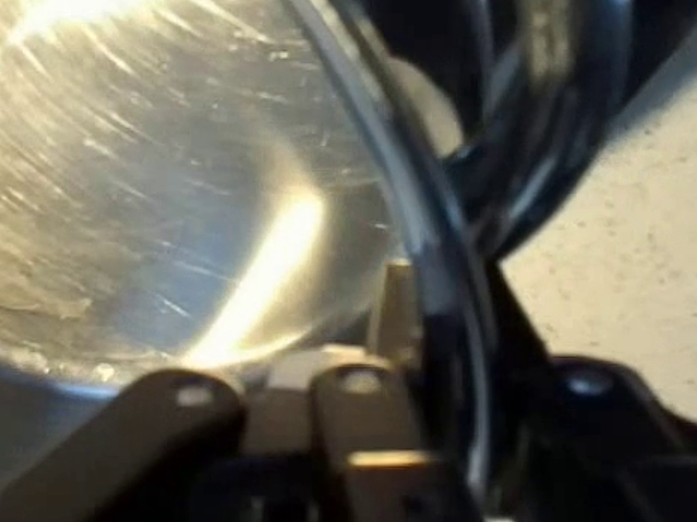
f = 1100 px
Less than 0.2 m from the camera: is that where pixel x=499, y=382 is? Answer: yes
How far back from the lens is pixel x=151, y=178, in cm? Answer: It's roughly 23.9 cm from the lens.
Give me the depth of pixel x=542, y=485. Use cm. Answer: Approximately 12.8 cm.
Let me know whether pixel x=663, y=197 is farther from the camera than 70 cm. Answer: no
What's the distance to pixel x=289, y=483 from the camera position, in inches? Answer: Somewhere near 4.8 in.
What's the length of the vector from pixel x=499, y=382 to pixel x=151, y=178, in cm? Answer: The distance is about 12.1 cm.
